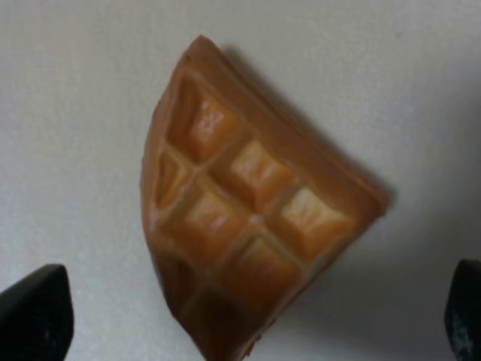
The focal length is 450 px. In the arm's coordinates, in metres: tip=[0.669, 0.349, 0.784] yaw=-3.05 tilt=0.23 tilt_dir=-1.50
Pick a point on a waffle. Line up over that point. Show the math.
Waffle: pixel (251, 207)
Spot straight below the gripper: (255, 264)
Error right in the image ≈ -0.001 m
Error up in the image ≈ 0.018 m
Image right, in the arm's axes = (cos(yaw), sin(yaw)) = (cos(-3.05), sin(-3.05)) = (-0.996, -0.091)
Image up, in the arm's axes = (-sin(yaw), cos(yaw)) = (0.091, -0.996)
Move = error right × image right + error up × image up = -0.001 × (-0.996, -0.091) + 0.018 × (0.091, -0.996) = (0.003, -0.018) m
Target = tip + move = (0.669, 0.349) + (0.003, -0.018) = (0.672, 0.331) m
Distance to move = √(0.003² + (-0.018)²) = 0.018 m
Already lined up (within 0.02 m)? 0.018 < 0.02, so yes
